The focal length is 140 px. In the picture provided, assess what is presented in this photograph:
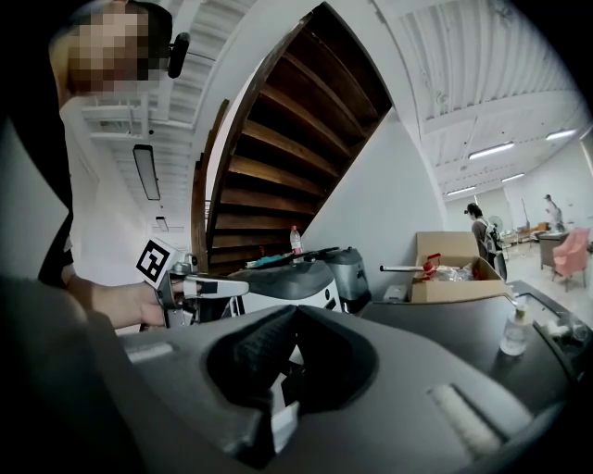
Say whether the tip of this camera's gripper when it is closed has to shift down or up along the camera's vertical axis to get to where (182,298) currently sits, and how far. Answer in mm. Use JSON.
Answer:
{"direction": "down", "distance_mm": 55}

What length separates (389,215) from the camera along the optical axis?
51.16 inches

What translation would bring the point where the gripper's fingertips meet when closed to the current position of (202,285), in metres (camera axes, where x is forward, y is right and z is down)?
(0.080, -0.139, 0.024)

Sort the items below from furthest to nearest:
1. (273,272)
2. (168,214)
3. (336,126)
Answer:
(168,214) → (336,126) → (273,272)

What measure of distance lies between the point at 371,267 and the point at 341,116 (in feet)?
5.131

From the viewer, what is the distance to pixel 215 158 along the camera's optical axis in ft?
3.786

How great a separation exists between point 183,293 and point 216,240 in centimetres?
136.7

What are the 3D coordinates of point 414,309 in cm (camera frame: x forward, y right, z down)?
(40.0, 44.4, 27.8)

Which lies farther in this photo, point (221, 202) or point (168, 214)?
point (168, 214)

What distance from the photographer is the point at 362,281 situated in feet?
3.870

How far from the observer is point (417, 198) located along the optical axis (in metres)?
1.109

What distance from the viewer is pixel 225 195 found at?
107.6 centimetres

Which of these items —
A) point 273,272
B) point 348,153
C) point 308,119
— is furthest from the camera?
point 348,153

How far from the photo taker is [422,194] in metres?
1.077

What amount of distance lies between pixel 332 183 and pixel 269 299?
157.1 cm

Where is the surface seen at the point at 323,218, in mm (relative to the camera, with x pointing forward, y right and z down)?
(1811, 352, -240)

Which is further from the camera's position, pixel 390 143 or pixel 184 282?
pixel 390 143

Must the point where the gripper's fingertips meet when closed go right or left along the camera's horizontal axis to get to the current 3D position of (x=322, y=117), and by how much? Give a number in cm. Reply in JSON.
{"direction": "right", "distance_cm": 23.6}

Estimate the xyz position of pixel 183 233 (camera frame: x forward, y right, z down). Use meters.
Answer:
(3.711, -3.562, -0.078)

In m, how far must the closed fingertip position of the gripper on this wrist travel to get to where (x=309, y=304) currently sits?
0.470

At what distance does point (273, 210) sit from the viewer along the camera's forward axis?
1516 millimetres

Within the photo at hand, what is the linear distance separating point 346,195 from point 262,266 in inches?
53.09

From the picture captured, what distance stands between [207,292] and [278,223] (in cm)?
155.2

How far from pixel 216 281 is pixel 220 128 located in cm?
138.1

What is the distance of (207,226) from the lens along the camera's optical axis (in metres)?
1.254

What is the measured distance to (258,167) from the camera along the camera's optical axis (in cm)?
108.8
